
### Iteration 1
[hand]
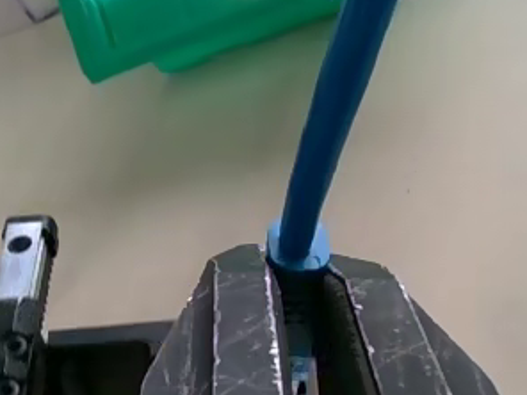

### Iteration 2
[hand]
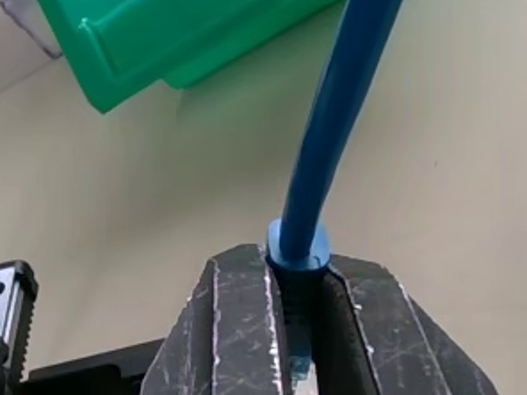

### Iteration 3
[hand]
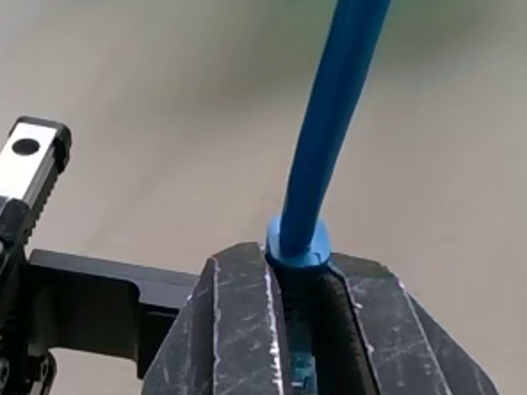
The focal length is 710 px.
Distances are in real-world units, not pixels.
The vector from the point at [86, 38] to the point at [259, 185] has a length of 7 in.
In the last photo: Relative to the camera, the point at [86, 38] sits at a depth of 13 in.
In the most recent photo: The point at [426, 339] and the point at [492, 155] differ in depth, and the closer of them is the point at [426, 339].
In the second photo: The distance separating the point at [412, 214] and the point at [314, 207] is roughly 4 in.
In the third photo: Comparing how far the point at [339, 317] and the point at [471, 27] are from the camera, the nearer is the point at [339, 317].
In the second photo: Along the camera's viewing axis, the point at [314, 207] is 3 in out.
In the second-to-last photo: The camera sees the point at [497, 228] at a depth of 6 in.
